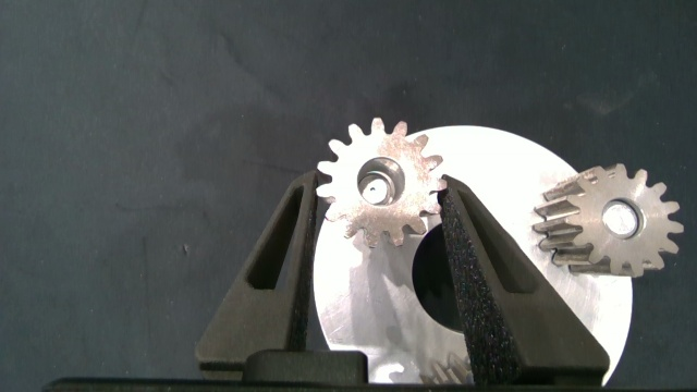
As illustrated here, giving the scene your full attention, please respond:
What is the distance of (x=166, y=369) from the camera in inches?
6.26

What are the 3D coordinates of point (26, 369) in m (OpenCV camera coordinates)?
(-0.148, 0.080, 0.162)

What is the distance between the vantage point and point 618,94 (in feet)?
0.579

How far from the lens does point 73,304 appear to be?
0.167 meters

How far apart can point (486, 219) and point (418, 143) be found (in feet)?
0.104

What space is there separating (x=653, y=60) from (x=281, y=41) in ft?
0.634

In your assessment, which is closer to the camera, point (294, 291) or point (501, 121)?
point (294, 291)

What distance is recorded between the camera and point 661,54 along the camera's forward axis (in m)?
0.180

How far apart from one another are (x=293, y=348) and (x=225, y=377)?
0.52 inches

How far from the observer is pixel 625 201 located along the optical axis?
0.128 m

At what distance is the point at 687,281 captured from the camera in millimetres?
158

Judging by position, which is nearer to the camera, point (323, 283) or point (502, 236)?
point (502, 236)

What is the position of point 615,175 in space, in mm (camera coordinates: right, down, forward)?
(98, -7, 128)

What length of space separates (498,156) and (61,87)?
0.755 ft

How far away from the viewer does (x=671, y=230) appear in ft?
0.407

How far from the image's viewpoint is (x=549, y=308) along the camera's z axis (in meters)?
0.073

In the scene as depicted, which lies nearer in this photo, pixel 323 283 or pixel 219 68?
pixel 323 283
